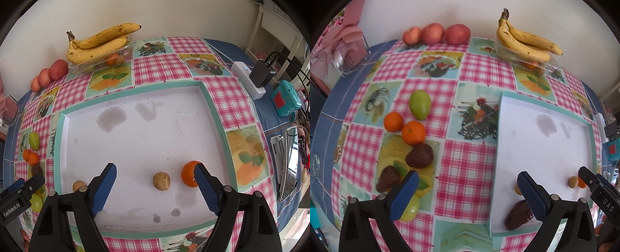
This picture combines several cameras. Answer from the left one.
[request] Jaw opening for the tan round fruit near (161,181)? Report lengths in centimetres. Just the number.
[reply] 2.3
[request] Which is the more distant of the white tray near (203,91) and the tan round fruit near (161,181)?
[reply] white tray
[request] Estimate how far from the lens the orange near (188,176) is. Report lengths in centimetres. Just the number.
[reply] 14.1
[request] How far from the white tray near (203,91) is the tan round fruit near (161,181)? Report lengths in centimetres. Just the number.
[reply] 16.5
